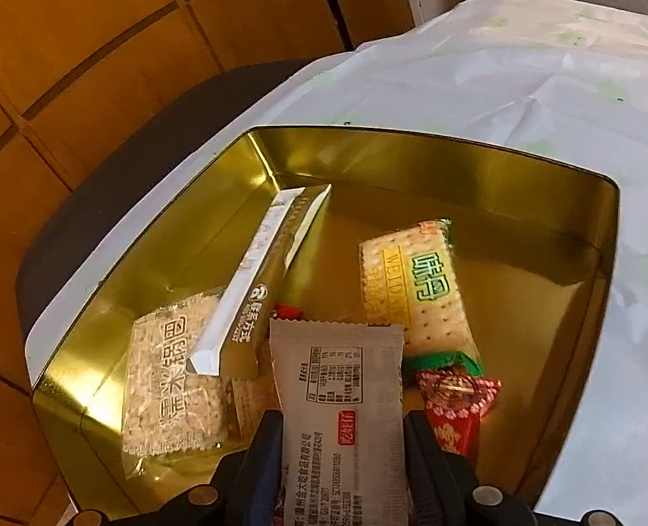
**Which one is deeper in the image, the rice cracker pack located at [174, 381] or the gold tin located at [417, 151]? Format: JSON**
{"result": "gold tin"}

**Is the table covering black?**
No, the table covering is not black.

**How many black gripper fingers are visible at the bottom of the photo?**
There are two black gripper fingers visible.

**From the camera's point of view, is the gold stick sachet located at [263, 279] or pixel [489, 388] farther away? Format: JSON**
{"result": "gold stick sachet located at [263, 279]"}

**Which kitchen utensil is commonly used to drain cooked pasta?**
A colander

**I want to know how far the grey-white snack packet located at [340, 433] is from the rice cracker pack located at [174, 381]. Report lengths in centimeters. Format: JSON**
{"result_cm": 13.7}

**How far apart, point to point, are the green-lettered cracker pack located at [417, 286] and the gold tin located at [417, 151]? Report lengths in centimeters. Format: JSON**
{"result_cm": 9.7}

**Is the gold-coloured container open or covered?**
The gold-coloured container is open.

